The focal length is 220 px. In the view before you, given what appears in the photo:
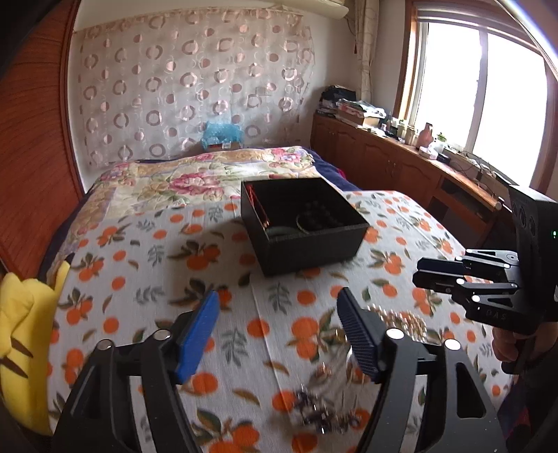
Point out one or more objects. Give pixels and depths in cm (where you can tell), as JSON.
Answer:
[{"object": "black open box", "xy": [303, 228]}, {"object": "yellow plush toy", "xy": [20, 335]}, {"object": "low wooden cabinet", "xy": [400, 168], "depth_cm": 128.3}, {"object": "floral quilt", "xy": [194, 177], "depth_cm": 105.8}]

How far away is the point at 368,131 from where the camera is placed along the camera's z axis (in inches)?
57.81

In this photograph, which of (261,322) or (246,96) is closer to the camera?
(261,322)

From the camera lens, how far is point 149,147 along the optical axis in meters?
1.595

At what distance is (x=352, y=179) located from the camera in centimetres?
178.3

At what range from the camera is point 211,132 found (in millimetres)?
1758

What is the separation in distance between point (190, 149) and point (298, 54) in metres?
1.418

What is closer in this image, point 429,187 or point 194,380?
point 194,380

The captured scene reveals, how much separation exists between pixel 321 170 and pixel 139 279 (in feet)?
4.043

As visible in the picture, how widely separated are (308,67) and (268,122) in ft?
2.430

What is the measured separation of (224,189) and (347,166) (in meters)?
1.286

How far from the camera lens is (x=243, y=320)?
0.192 m

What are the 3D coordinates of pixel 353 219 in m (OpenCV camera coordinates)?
(0.095, -0.022, 0.261)

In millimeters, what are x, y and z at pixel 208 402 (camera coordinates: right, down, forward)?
(-56, 132, 126)

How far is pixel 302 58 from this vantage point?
1549mm

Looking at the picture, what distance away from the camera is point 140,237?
10.22 inches

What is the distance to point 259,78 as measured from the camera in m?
1.590

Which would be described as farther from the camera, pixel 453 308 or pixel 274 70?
pixel 274 70
